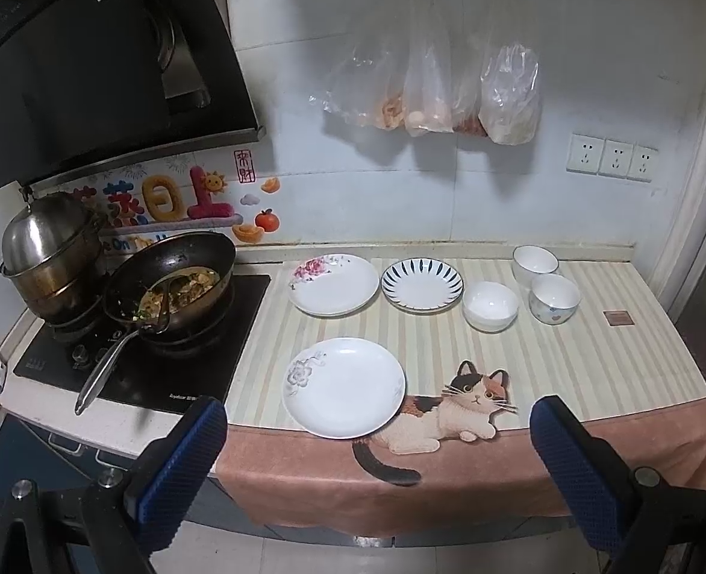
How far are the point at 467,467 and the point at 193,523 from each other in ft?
3.709

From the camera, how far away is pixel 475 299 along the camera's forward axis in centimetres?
77.6

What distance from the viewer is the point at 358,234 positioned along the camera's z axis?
2.994ft

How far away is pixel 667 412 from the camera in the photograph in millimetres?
494

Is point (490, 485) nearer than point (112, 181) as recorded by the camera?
Yes

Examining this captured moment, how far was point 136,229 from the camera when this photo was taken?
3.077 feet

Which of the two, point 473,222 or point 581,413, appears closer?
point 581,413

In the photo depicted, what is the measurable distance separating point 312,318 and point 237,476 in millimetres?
372

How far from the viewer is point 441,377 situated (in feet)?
2.120

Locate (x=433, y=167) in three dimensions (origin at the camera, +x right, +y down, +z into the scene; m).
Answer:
(0.176, -0.265, 0.779)

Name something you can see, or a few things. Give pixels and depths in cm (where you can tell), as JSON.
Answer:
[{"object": "printed cat", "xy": [453, 409], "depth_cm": 59.0}, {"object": "steel pot", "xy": [51, 249]}, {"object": "wok", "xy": [170, 288], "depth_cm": 76.6}]

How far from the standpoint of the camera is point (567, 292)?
71.8cm

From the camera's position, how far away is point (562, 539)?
913mm

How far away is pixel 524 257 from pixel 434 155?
32.6 centimetres

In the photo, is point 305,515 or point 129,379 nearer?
point 305,515

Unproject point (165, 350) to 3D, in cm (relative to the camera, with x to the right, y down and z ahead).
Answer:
(-39.9, 13.2, 70.8)

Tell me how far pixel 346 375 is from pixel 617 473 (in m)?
0.610

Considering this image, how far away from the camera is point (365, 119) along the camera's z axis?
64.5cm
